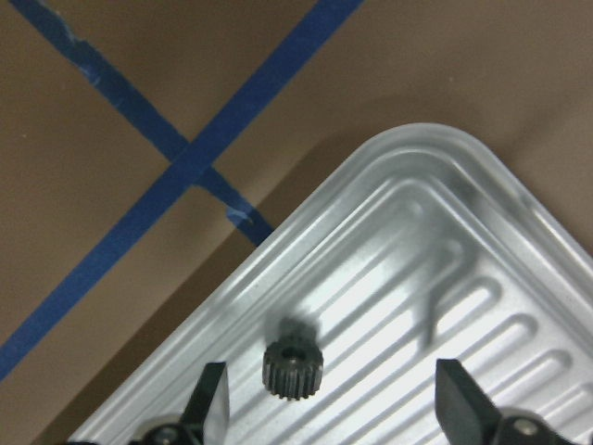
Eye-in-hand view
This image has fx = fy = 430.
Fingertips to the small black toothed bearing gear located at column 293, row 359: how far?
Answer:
~1.7 centimeters
